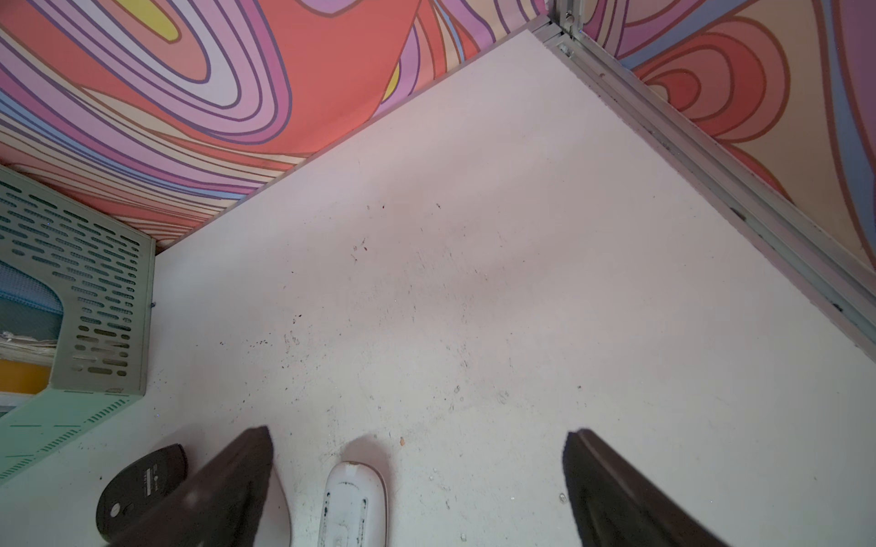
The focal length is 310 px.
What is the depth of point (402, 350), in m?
0.298
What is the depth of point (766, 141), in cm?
28.4
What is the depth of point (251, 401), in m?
0.334
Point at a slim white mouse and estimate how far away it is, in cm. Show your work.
Location: (355, 502)
Edges: (323, 504), (387, 504)
Apparent size = 387 - 323 = 64 px
Real size ≈ 5.2 cm
Depth = focal length × real size / apparent size = 310 × 5.2 / 64 = 25.2 cm
